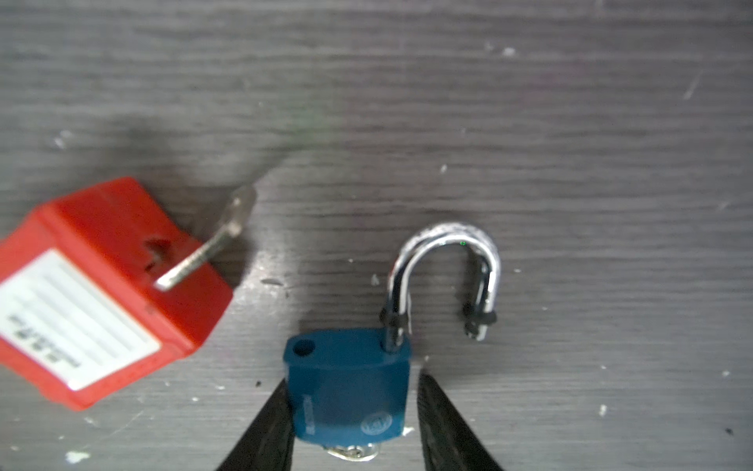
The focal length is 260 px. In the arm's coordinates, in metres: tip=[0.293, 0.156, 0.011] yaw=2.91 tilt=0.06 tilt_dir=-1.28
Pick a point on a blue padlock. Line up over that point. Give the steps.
Blue padlock: pixel (349, 367)
Going straight down, the gripper lands at: (356, 388)
Offset right in the image ≈ -0.001 m
Offset up in the image ≈ 0.023 m
Image right, in the arm's axes = (cos(yaw), sin(yaw)) = (cos(2.91), sin(2.91)) = (-0.973, 0.230)
Image up, in the arm's axes = (-sin(yaw), cos(yaw)) = (-0.230, -0.973)
Move = offset right · image right + offset up · image up = -0.001 · (-0.973, 0.230) + 0.023 · (-0.230, -0.973) = (-0.004, -0.023) m
Goal = tip + move = (0.293, 0.156) + (-0.004, -0.023) = (0.289, 0.133) m
Length of the move = √((-0.004)² + (-0.023)²) = 0.023 m
Already lined up (within 0.02 m)? 0.023 ≥ 0.02, so no
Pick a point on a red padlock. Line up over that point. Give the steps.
Red padlock: pixel (100, 318)
Going straight down, the gripper lands at: (356, 388)
Offset right in the image ≈ -0.054 m
Offset up in the image ≈ 0.047 m
Image right, in the arm's axes = (cos(yaw), sin(yaw)) = (cos(2.91), sin(2.91)) = (-0.973, 0.230)
Image up, in the arm's axes = (-sin(yaw), cos(yaw)) = (-0.230, -0.973)
Move = offset right · image right + offset up · image up = -0.054 · (-0.973, 0.230) + 0.047 · (-0.230, -0.973) = (0.042, -0.058) m
Goal = tip + move = (0.293, 0.156) + (0.042, -0.058) = (0.335, 0.098) m
Length of the move = √(0.042² + (-0.058)²) = 0.072 m
Already lined up (within 0.02 m)? 0.072 ≥ 0.02, so no
